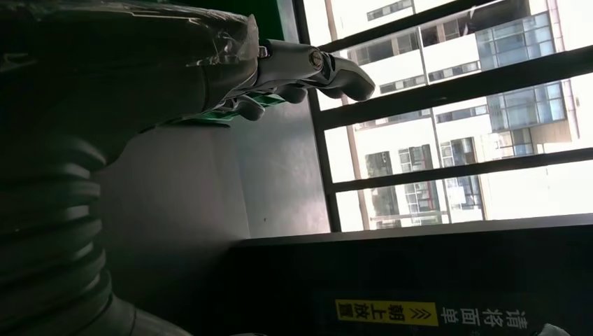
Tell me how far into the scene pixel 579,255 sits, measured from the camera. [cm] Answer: Roughly 22.1 centimeters.
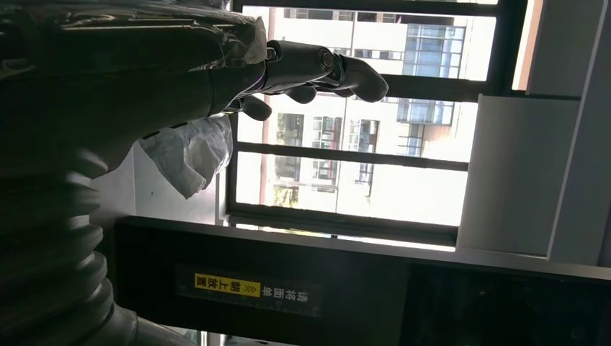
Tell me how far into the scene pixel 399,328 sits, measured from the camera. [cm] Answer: Roughly 39.7 centimeters.
